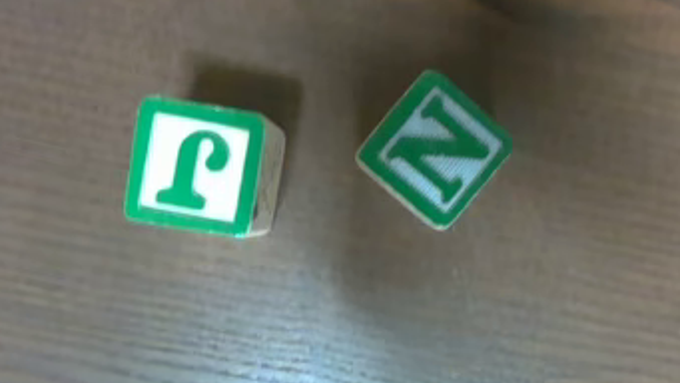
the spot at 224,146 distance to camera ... 16.3 cm.
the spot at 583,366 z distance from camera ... 18.3 cm.
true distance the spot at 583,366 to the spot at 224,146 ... 11.9 cm.
